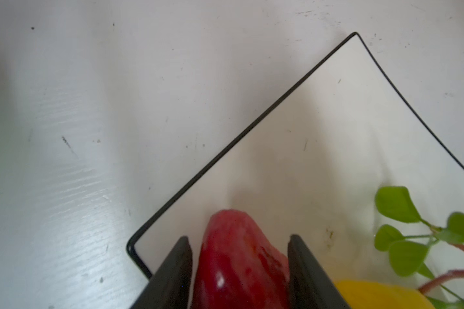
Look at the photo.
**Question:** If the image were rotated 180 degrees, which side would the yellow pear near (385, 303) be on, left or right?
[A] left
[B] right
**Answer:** [A] left

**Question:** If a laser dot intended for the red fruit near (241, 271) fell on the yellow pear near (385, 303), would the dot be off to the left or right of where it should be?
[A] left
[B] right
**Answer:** [B] right

